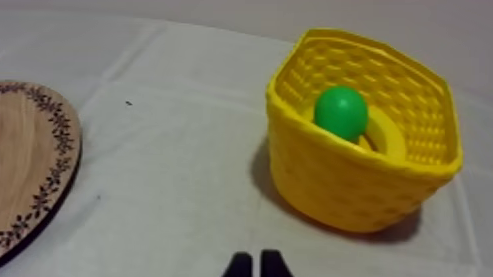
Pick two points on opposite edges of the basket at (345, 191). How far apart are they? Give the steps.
Real size ≈ 16.2 cm
Opposite edges: (268, 86), (443, 184)
Size in pixels = sqrt((443 - 268)^2 + (184 - 86)^2) = 201 px
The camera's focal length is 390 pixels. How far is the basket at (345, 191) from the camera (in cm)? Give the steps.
Distance = focal length * real size / size in pixels = 390 * 16.2 / 201 = 31.4 cm
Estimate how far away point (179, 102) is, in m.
0.444
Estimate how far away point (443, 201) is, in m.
0.407
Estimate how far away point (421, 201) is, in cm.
31.5
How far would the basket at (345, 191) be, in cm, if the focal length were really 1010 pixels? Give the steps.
Distance = focal length * real size / size in pixels = 1010 * 16.2 / 201 = 81.4 cm
